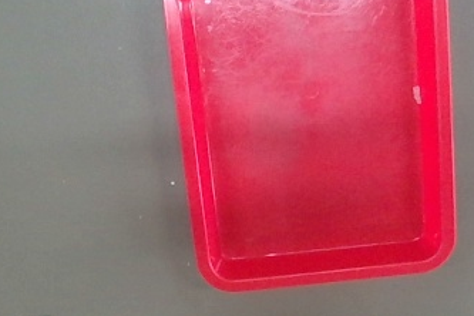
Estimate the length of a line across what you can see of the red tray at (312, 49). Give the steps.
True span: about 26.3 cm
Edge pixels: (181, 127), (449, 100)
Span in pixels = sqrt((449 - 181)^2 + (127 - 100)^2) = 269 px
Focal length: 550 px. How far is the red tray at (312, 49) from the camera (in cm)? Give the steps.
Distance from the camera = focal length * true span / span in pixels = 550 * 26.3 / 269 = 53.8 cm
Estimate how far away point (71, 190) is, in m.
0.58
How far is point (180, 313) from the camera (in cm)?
60.4
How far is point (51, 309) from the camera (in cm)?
60.1
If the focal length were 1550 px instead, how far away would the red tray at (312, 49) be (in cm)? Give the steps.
Distance from the camera = focal length * true span / span in pixels = 1550 * 26.3 / 269 = 151.5 cm
